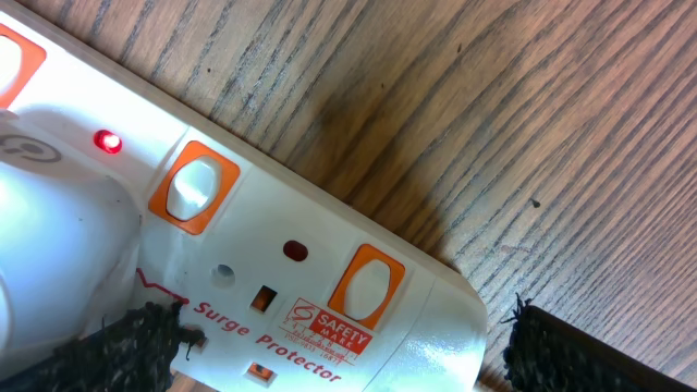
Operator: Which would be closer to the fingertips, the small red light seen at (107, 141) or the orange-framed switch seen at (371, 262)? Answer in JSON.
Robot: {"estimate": "orange-framed switch"}
